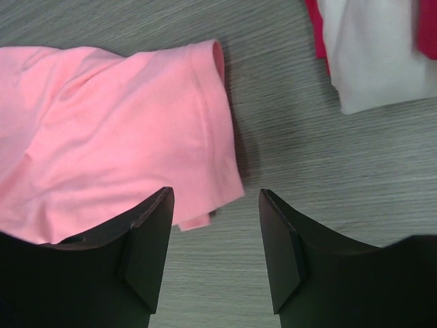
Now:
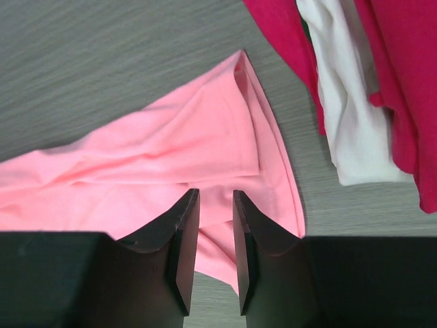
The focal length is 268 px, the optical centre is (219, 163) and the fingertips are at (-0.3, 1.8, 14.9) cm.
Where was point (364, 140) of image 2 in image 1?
[379, 21]
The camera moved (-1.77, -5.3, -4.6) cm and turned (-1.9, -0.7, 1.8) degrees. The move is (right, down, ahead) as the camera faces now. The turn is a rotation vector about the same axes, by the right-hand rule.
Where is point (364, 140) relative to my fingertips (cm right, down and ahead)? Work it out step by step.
Match in image 1: (379, 21)
Lens distortion: small
Without the rotation = (379, 21) rotated by (1.9, 0.7, -1.8) degrees = (382, 3)
Parallax in y = 3 − 140 = -137 px
Pixels from centre = 3 − 163 = -160 px
Depth = (focal length × move down − pixels from centre × move ahead) / parallax = (268 × (-5.3) − (-160) × (-4.6)) / (-137) = (-1420.4 − 736) / (-137) = -2156.4 / (-137) = 15.7 cm
Right of the camera ≈ 8.6 cm
Down from the camera ≈ -1.4 cm
From the fingertips = (right, down, depth) − fingertips = (8.6, -1.4, 15.7) − (-0.3, 1.8, 14.9) = (8.9, -3.2, 0.8) cm
Between the fingers? no
